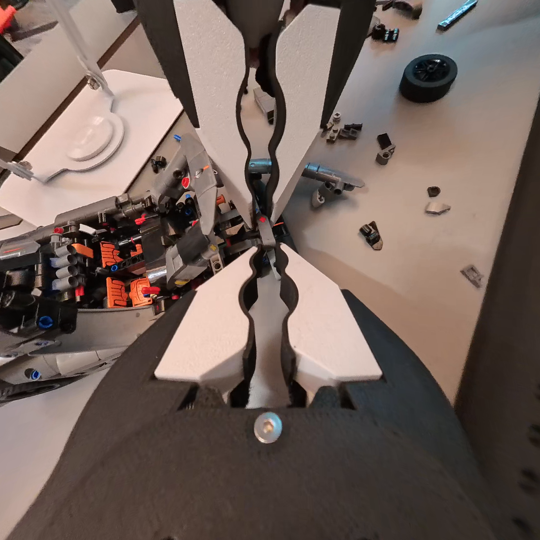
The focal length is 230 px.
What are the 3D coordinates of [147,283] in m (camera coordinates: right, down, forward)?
(-0.089, 0.010, 0.165)

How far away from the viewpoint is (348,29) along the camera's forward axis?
0.09 m

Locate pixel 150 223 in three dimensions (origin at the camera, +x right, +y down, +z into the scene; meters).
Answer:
(-0.087, -0.034, 0.164)

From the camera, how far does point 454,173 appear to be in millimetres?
186

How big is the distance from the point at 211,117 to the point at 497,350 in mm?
202

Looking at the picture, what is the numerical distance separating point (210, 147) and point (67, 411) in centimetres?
22.8

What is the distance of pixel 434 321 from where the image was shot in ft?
0.51

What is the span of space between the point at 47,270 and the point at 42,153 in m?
0.24

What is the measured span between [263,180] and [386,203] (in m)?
0.11

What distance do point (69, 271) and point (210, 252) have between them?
0.310 feet

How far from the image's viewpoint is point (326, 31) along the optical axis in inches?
3.65

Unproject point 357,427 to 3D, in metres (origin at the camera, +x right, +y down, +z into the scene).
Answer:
(0.019, 0.034, 0.049)

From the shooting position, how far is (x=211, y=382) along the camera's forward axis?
0.06m

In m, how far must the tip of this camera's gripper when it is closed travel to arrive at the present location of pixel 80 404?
0.20

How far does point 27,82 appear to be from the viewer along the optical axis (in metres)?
0.34

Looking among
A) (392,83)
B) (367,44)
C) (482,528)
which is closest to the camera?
(482,528)

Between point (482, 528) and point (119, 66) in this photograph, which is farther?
point (119, 66)

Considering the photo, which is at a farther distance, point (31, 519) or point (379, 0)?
point (379, 0)

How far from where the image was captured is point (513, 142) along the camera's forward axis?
0.605 ft

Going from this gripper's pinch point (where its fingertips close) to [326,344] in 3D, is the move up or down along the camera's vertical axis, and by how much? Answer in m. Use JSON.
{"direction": "down", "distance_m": 0.039}

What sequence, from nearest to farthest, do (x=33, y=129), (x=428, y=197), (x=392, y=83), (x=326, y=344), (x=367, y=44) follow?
(x=326, y=344)
(x=428, y=197)
(x=392, y=83)
(x=367, y=44)
(x=33, y=129)

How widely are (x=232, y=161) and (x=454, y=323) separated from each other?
175 mm

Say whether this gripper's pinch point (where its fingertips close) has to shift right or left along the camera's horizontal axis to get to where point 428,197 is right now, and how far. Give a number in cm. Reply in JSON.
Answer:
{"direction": "right", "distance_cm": 12.8}

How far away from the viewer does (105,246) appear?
0.553ft

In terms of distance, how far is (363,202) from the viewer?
19.2 centimetres

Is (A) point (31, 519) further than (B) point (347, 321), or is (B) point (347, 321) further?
(B) point (347, 321)

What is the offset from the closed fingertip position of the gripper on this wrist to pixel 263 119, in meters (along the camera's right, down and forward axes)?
(-0.007, -0.144, 0.089)
